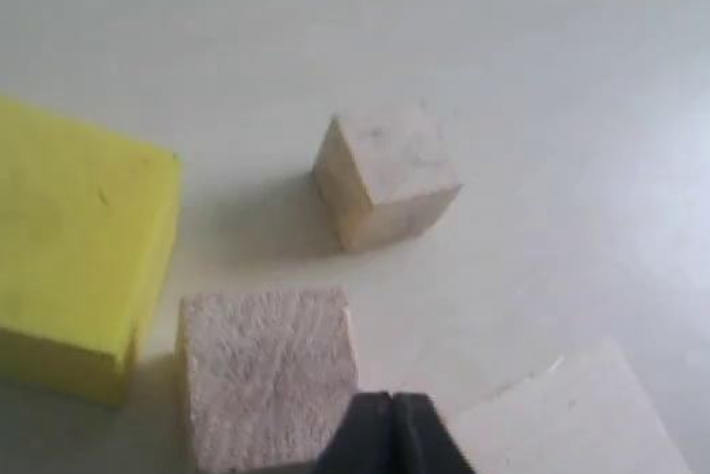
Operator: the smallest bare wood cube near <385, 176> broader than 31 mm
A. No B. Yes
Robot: B
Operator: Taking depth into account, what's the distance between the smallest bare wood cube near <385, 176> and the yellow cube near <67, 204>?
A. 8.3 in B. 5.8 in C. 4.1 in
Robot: C
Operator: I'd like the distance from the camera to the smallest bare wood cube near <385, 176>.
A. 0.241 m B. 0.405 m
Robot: A
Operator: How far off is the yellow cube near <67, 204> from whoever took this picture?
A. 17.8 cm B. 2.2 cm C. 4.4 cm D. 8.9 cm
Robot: A
